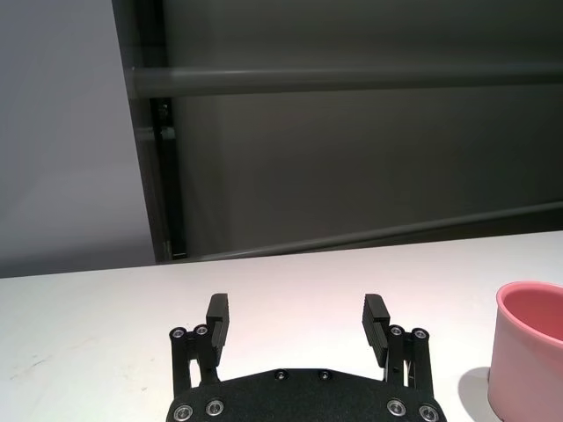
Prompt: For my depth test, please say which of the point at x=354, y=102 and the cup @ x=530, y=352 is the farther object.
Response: the point at x=354, y=102

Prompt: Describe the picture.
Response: An open, empty black gripper is over a white surface, with a pink cup-like container partly in view at the right and dark panels behind.

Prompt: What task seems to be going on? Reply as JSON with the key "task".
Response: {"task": "unclear; the open gripper is empty, possibly about to pick up the pink cup"}

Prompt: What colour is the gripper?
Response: The gripper is black.

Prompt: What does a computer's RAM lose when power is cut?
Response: Its stored data

